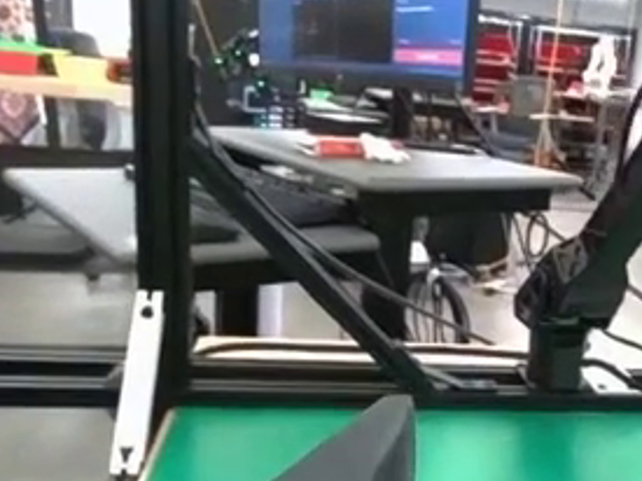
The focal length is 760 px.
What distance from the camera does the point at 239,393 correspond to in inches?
27.22

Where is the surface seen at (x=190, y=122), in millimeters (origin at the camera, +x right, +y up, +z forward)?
(-96, 90, 636)

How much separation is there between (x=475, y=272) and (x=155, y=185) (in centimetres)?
352.6

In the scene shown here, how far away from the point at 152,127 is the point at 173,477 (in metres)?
0.267

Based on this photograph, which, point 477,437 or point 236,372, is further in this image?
point 236,372

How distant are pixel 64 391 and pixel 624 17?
17.549ft

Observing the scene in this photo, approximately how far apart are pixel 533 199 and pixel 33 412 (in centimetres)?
82.5

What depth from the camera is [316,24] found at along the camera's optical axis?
55.91 inches

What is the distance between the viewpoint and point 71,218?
1090 mm

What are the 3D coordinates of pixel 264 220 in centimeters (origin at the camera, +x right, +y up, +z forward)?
(-4.1, 1.5, 64.6)

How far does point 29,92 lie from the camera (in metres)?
2.309

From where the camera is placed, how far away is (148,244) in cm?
65.4

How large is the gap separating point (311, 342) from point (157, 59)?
321 millimetres

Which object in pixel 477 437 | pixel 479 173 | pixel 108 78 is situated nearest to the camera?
pixel 477 437

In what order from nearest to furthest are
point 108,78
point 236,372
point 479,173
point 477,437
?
point 477,437
point 236,372
point 479,173
point 108,78

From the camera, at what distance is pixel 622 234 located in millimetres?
601

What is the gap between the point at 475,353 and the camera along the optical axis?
0.792m

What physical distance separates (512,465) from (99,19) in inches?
188.62

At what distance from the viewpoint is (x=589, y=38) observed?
17.133 feet

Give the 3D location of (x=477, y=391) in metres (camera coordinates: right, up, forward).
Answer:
(0.147, -0.142, 0.693)

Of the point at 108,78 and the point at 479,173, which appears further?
the point at 108,78

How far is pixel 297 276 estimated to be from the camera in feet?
2.170

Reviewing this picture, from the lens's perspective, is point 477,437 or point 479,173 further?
point 479,173
